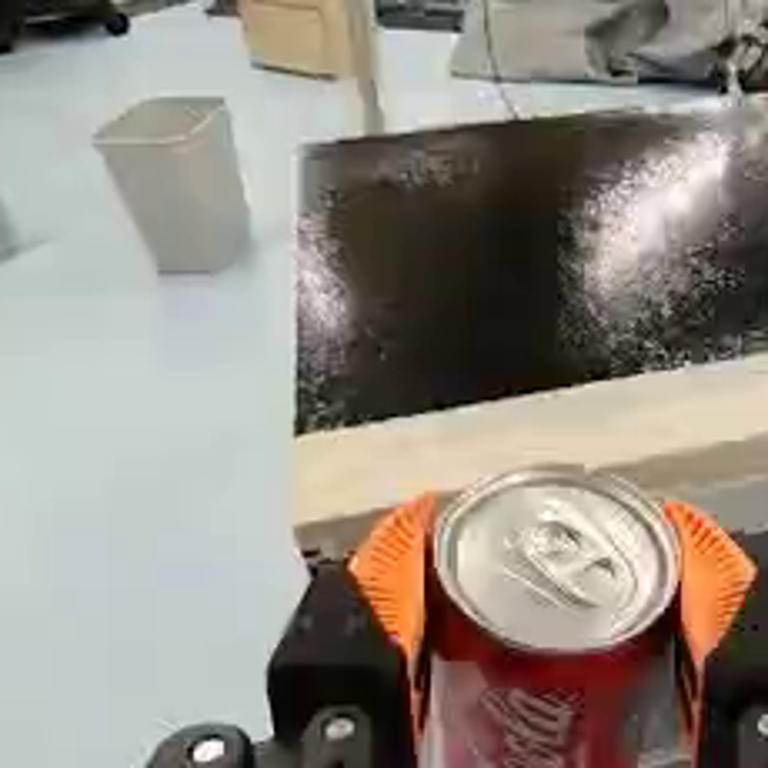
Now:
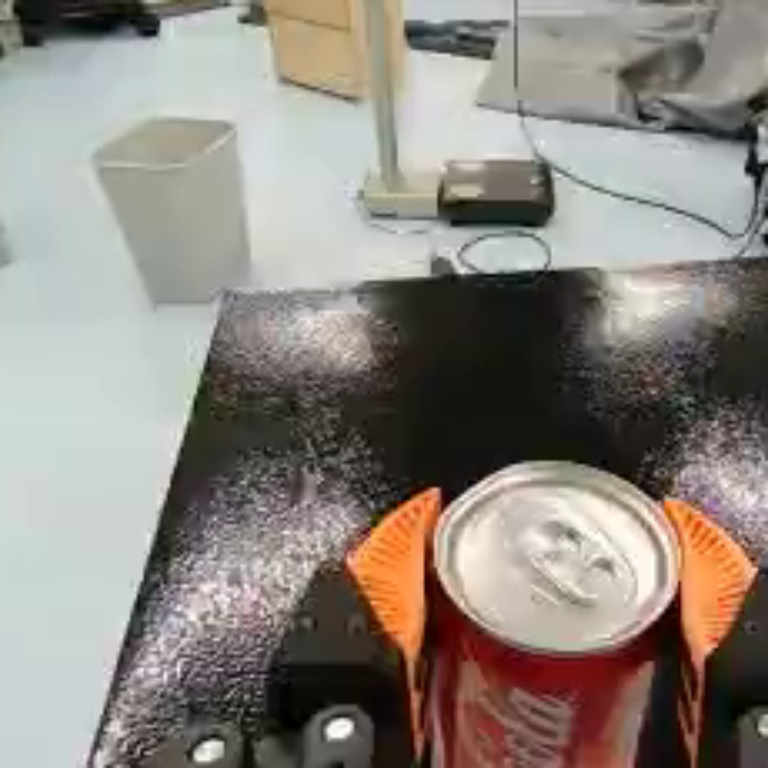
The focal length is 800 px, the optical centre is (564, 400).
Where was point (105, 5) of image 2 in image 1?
[72, 6]
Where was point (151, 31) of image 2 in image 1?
[121, 30]
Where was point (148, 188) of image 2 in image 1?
[151, 164]
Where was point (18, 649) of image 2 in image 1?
[84, 580]
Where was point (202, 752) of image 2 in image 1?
on the gripper
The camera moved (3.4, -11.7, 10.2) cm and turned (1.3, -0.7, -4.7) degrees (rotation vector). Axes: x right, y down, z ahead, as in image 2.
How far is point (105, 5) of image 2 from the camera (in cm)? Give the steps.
In image 1: (72, 6)
Lens distortion: small
Corrected for the turn = (72, 6) rotated by (-1.3, 0.7, 4.7) degrees = (123, -7)
Disparity in x = 123 - 105 = 18 px
Pixels from centre = 123 - 564 = -441 px
Depth = (focal length · move right - pixels from centre · move ahead) / disparity = (800 · 3.4 - (-441) · 10.2) / 18 = (2720 - (-4498.2)) / 18 = 7218.2 / 18 = 401.0 cm
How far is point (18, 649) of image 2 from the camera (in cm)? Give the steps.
In image 1: (84, 580)
Lens distortion: small
Corrected for the turn = (84, 580) rotated by (-1.3, 0.7, 4.7) degrees = (81, 558)
Disparity in y = 558 - 649 = -91 px
Pixels from centre = 558 - 400 = 158 px
Depth = (focal length · move down - pixels from centre · move ahead) / disparity = (800 · (-11.7) - 158 · 10.2) / (-91) = (-9360 - 1611.6) / (-91) = -10971.6 / (-91) = 120.6 cm
